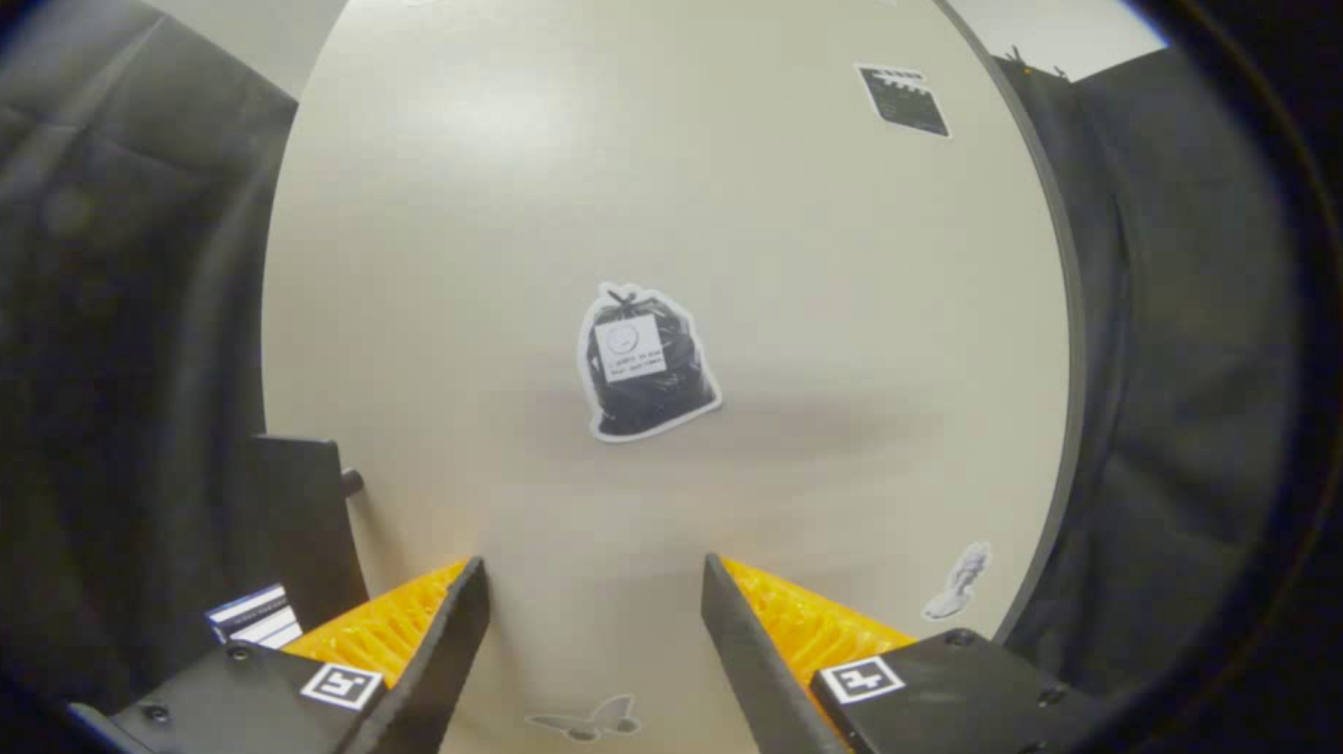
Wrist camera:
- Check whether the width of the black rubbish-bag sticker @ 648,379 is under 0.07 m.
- yes
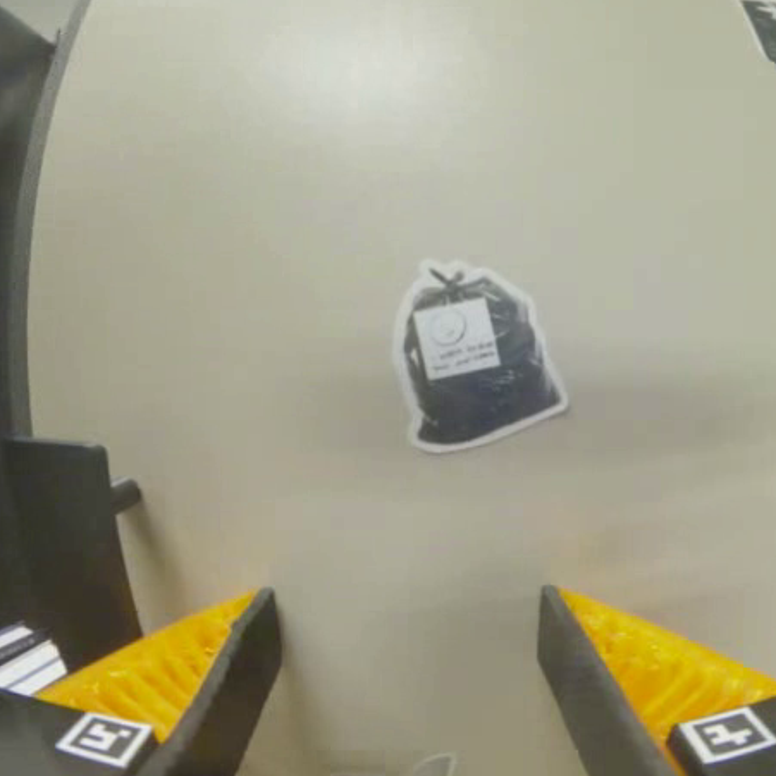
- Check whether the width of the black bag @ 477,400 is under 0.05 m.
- yes
